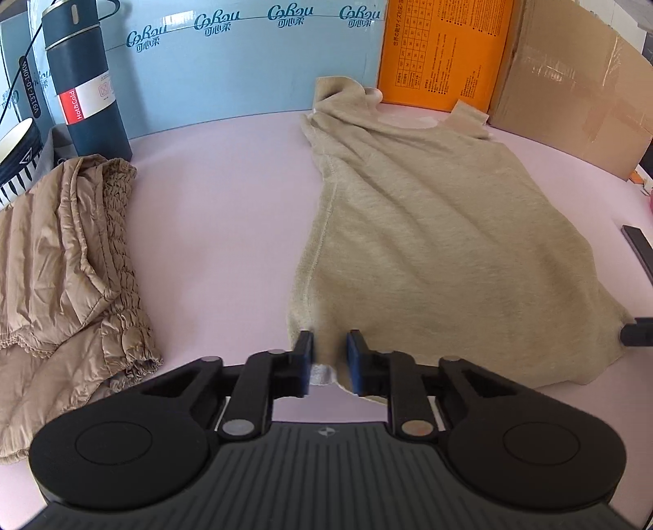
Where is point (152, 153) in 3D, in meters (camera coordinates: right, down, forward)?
(-0.211, -0.137, 0.309)

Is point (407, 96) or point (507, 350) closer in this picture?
point (507, 350)

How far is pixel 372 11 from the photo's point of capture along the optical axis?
286mm

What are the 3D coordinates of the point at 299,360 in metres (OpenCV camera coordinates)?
(-0.010, 0.034, 0.107)

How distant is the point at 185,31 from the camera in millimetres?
251

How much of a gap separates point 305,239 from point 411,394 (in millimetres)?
167

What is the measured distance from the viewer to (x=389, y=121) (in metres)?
0.380

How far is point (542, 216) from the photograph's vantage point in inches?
9.63

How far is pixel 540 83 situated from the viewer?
1.094 feet

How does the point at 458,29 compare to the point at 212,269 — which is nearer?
the point at 212,269

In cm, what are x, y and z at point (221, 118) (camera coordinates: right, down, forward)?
(-14.3, -20.1, 36.5)

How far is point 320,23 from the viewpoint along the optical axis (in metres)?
0.290

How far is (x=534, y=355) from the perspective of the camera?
155 mm

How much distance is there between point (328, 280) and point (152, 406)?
138 mm

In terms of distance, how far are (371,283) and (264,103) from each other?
1.020ft

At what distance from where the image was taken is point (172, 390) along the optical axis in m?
0.081

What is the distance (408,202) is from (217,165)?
0.636 ft

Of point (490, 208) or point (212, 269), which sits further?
point (490, 208)

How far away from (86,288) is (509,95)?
567 millimetres

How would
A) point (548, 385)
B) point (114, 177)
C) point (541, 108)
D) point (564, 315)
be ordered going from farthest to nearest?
point (541, 108) > point (114, 177) > point (564, 315) > point (548, 385)

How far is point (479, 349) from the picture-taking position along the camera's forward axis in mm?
160

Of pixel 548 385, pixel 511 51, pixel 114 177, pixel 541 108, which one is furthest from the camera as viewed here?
pixel 541 108

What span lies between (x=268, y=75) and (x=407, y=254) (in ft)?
0.984
